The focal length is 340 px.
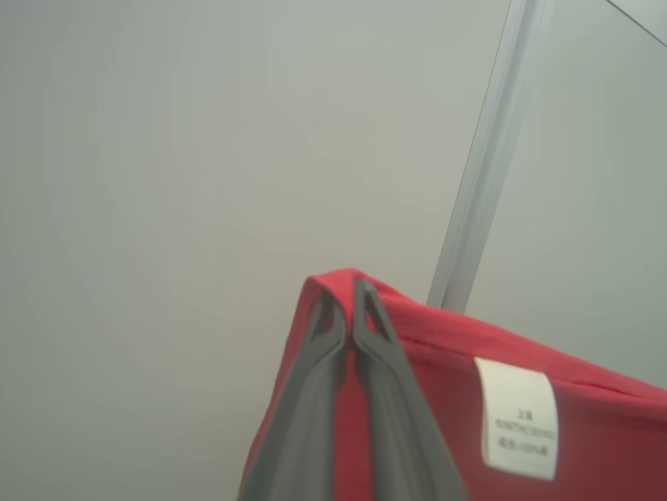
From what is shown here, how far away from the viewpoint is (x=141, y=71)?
29.7 centimetres

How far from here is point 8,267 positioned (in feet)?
1.00

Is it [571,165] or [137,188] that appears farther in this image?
[571,165]

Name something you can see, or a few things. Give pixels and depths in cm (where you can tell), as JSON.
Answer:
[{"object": "white care label", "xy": [519, 418]}, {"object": "pale wall panel", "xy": [118, 208], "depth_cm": 32.0}, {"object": "red garment", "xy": [604, 432]}]

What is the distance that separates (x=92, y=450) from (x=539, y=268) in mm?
601

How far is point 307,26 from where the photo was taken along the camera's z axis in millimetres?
325

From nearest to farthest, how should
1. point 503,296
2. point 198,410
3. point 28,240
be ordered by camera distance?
point 28,240
point 198,410
point 503,296

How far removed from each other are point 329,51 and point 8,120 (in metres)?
0.28

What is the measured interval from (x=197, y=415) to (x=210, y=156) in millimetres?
281

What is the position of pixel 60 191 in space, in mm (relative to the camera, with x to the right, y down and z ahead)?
(-238, -51, 303)

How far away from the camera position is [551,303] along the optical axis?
518 millimetres

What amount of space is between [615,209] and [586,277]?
0.12 m

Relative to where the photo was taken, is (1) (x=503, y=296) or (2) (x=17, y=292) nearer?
(2) (x=17, y=292)

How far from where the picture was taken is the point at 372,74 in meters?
0.35

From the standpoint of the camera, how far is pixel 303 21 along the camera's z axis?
323mm

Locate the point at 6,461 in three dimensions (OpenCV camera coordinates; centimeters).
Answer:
(-32.4, 20.9, 33.9)

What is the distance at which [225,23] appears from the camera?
0.30 meters

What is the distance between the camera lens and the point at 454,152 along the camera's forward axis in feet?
1.34
